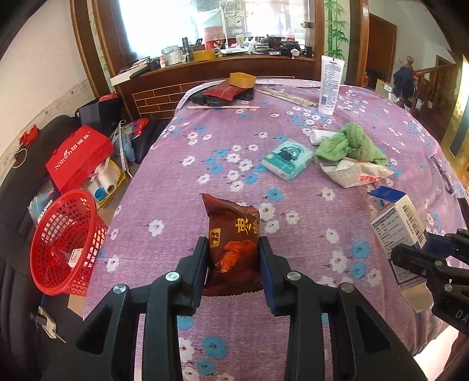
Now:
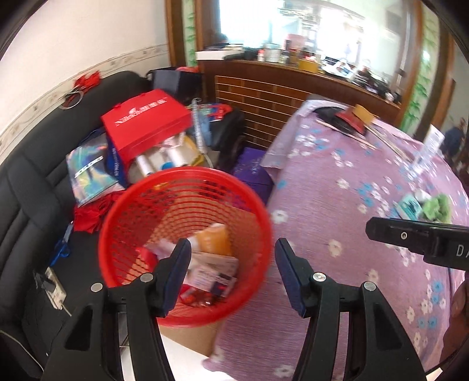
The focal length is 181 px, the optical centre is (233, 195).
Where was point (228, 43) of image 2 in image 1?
[136, 60]
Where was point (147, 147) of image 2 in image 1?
[82, 180]
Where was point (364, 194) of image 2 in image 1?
[212, 163]
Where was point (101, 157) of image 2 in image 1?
[51, 200]
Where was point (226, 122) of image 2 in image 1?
[146, 135]
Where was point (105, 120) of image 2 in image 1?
[48, 167]
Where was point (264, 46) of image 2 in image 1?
[163, 52]
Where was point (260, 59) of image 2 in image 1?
[162, 66]
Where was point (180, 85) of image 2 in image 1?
[100, 115]
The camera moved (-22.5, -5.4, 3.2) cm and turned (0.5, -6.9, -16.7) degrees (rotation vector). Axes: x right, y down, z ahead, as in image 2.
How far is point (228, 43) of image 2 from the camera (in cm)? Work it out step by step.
Same point in image 1: (136, 60)
Lens distortion: too large to triangulate
Depth by eye ~ 85.9 cm
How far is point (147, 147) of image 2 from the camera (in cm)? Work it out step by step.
Same point in image 1: (82, 180)
Lens distortion: too large to triangulate
Depth by eye ~ 66.2 cm
